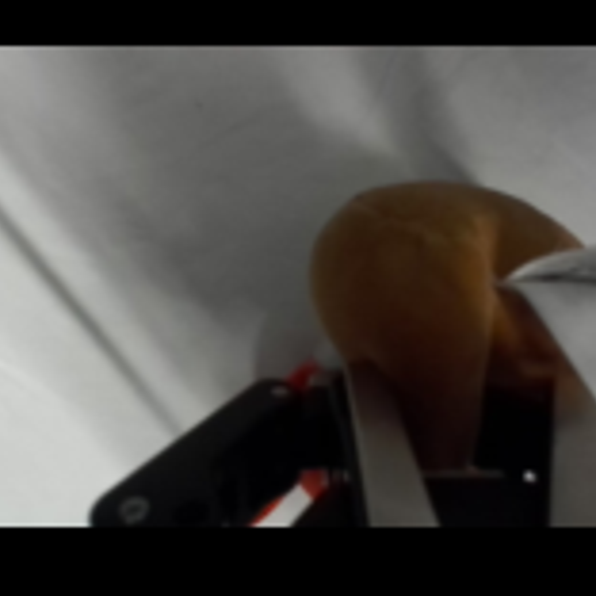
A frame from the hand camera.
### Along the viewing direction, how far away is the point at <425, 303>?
about 11.3 centimetres

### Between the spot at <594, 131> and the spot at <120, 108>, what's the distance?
about 17.2 centimetres

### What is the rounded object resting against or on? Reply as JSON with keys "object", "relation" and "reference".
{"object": "rounded brown object", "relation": "against", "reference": "pale fabric-like surface"}

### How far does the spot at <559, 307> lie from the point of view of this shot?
about 11.3 centimetres

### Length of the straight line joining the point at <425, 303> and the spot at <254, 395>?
about 4.7 centimetres

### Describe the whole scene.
A smooth, rounded, orange-brown object is in front of a creased, pale grey surface that looks like cloth. Dark gripper-like parts with grey strips and touches of red reach in from the bottom, and a pale pointed piece comes in from the right. Black bands run across the top and bottom of the picture.

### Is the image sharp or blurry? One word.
Blurry

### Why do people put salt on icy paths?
To melt the ice

